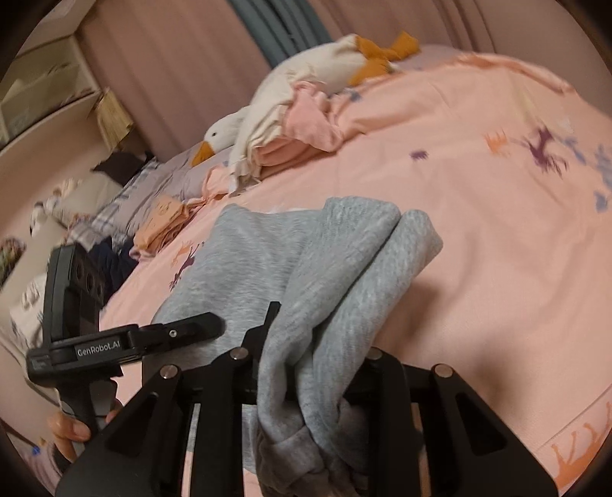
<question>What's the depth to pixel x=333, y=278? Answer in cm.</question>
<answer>8.6 cm from the camera.</answer>
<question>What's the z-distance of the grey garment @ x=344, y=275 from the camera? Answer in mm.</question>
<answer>The camera is 86 mm from the grey garment @ x=344, y=275.</answer>
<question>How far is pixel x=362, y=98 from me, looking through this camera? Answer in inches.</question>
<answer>16.6 in, roughly.</answer>
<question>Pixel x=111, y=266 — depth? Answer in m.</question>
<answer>It's roughly 0.514 m from the lens.</answer>
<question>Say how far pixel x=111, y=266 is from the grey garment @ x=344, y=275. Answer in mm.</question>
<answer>~734 mm</answer>
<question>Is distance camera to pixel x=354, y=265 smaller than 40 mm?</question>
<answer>No.</answer>
